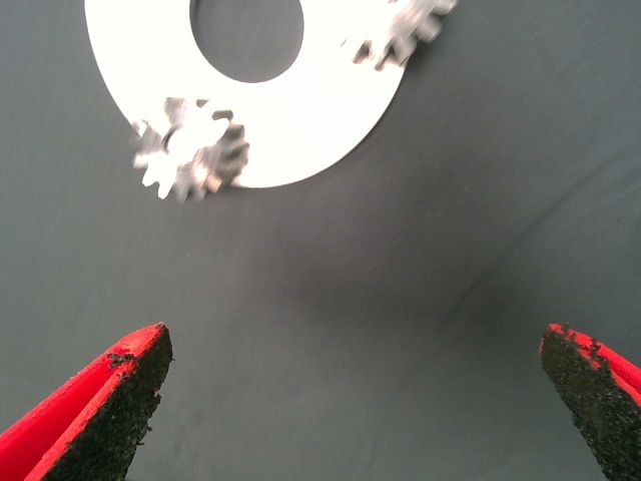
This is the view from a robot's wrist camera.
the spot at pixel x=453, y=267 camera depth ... 19.6 centimetres
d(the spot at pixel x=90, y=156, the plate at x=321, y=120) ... 11.6 centimetres
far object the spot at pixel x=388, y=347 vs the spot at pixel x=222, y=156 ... The spot at pixel x=388, y=347
